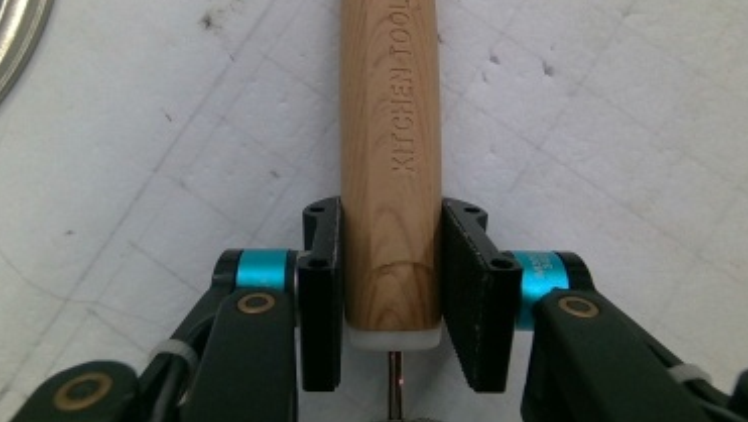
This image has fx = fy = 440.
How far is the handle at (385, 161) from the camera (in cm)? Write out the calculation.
Physical span ≈ 2.0 cm
Edges: (343, 161), (440, 161)
Span in the image = 440 - 343 = 97 px
Depth = focal length · physical span / span in the image = 440 · 2.0 / 97 = 9.1 cm
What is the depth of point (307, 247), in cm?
9.5
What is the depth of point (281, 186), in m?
0.112
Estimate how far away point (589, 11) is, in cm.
11.5
